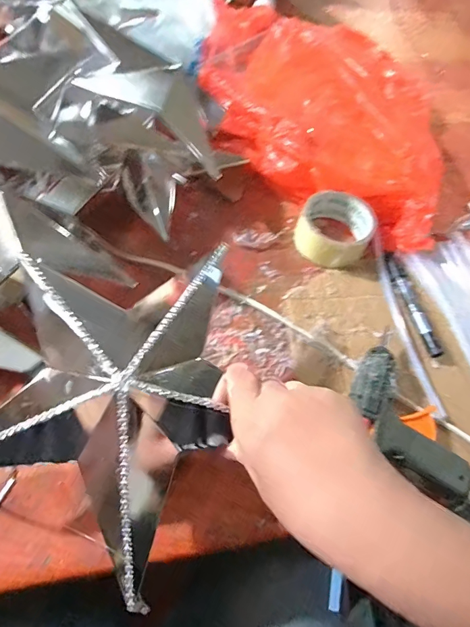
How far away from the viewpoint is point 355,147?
50.4 cm

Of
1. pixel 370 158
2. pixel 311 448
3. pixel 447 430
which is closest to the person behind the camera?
pixel 311 448

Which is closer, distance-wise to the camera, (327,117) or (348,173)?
(348,173)

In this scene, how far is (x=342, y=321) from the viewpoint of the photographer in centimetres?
42.2

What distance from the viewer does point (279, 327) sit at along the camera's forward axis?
0.417 meters

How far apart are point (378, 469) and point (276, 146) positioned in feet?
1.329

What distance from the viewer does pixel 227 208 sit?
50.7 centimetres

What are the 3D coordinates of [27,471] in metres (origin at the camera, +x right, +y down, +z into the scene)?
(-0.175, 0.133, 0.331)

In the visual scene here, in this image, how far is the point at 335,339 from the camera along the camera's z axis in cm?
41.0

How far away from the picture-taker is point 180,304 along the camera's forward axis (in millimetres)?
296

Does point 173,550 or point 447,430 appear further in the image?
point 447,430

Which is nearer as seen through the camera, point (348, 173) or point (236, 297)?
point (236, 297)

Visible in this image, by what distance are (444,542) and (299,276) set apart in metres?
0.306

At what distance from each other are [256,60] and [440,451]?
58.0cm

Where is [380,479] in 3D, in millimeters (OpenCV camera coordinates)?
(77, 87, 206)

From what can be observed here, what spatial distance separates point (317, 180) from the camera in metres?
0.476

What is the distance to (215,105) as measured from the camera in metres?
0.530

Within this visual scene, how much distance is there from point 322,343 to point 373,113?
0.342 metres

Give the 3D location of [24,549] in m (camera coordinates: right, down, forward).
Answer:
(-0.163, 0.183, 0.303)

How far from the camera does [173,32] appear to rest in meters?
0.576

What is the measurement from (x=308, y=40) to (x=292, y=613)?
2.365 ft

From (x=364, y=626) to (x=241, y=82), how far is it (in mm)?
618

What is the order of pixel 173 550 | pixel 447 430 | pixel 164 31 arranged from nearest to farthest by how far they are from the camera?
pixel 173 550, pixel 447 430, pixel 164 31
